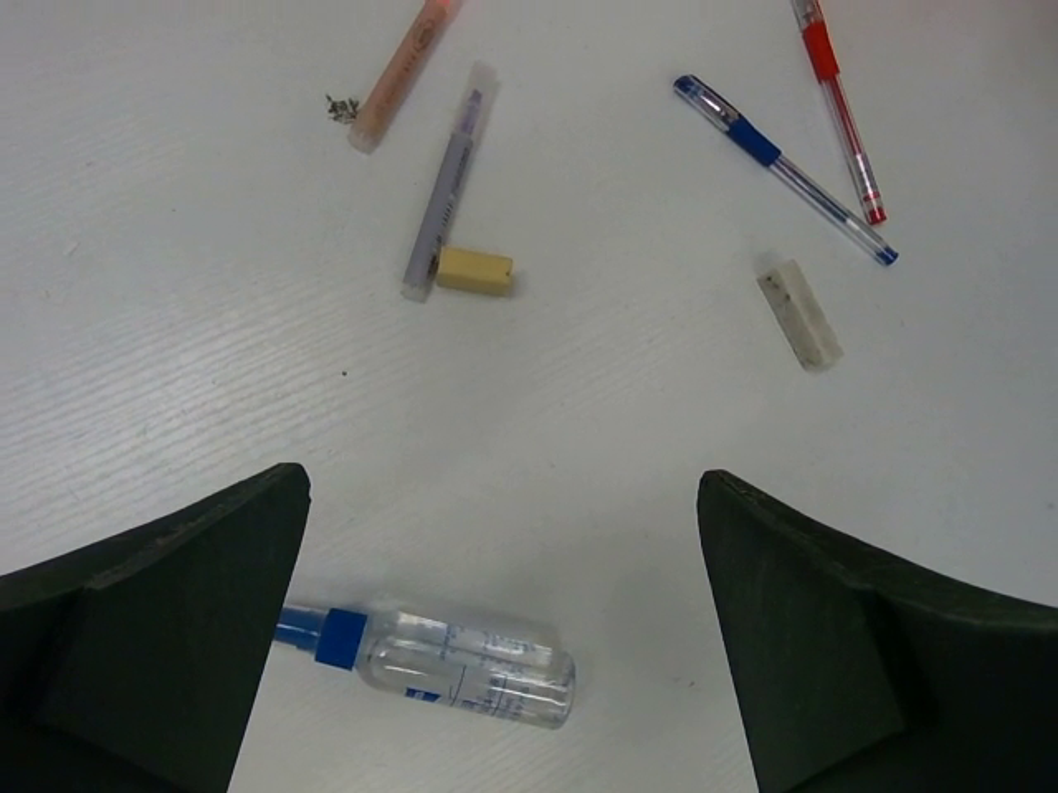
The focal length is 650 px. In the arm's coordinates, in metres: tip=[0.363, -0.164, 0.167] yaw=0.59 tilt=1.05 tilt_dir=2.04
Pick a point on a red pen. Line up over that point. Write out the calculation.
Red pen: pixel (824, 66)
Going straight down, the gripper lands at: (445, 491)
Offset right in the picture ~ 0.195 m
Offset up in the picture ~ 0.225 m
Picture right, in the arm's axes = (cos(yaw), sin(yaw)) = (cos(0.59), sin(0.59)) = (0.831, 0.556)
Picture up, in the arm's axes = (-sin(yaw), cos(yaw)) = (-0.556, 0.831)
Move = offset right * picture right + offset up * picture up = 0.195 * (0.831, 0.556) + 0.225 * (-0.556, 0.831) = (0.037, 0.295) m
Target = tip + move = (0.363, -0.164) + (0.037, 0.295) = (0.400, 0.131) m
Distance to move = sqrt(0.037**2 + 0.295**2) = 0.297 m
Lined up before moving (within 0.02 m)? 0.297 >= 0.02, so no
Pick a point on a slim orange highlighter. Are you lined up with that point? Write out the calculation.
Slim orange highlighter: pixel (394, 83)
Going straight down, the gripper lands at: (445, 491)
Offset right in the picture ~ -0.029 m
Offset up in the picture ~ 0.189 m
Picture right, in the arm's axes = (cos(yaw), sin(yaw)) = (cos(0.59), sin(0.59)) = (0.831, 0.556)
Picture up, in the arm's axes = (-sin(yaw), cos(yaw)) = (-0.556, 0.831)
Move = offset right * picture right + offset up * picture up = -0.029 * (0.831, 0.556) + 0.189 * (-0.556, 0.831) = (-0.129, 0.141) m
Target = tip + move = (0.363, -0.164) + (-0.129, 0.141) = (0.234, -0.023) m
Distance to move = sqrt((-0.129)**2 + 0.141**2) = 0.191 m
Lined up (within 0.02 m)? 0.191 >= 0.02, so no
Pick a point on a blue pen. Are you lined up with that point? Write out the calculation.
Blue pen: pixel (721, 114)
Going straight down, the gripper lands at: (445, 491)
Offset right in the picture ~ 0.135 m
Offset up in the picture ~ 0.191 m
Picture right, in the arm's axes = (cos(yaw), sin(yaw)) = (cos(0.59), sin(0.59)) = (0.831, 0.556)
Picture up, in the arm's axes = (-sin(yaw), cos(yaw)) = (-0.556, 0.831)
Move = offset right * picture right + offset up * picture up = 0.135 * (0.831, 0.556) + 0.191 * (-0.556, 0.831) = (0.006, 0.234) m
Target = tip + move = (0.363, -0.164) + (0.006, 0.234) = (0.369, 0.070) m
Distance to move = sqrt(0.006**2 + 0.234**2) = 0.234 m
Lined up (within 0.02 m)? 0.234 >= 0.02, so no
